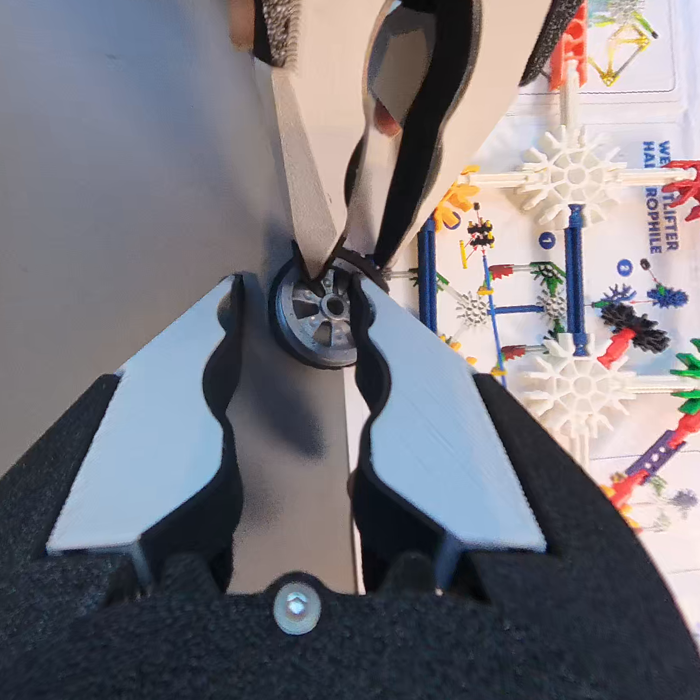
Operator: So how far away from us is point 44,12 in this picture?
Robot: 0.134 m
Operator: So how far away from us is point 408,366 in this picture?
Robot: 0.098 m
Operator: So how far away from us is point 246,455 in this picture?
Robot: 0.156 m
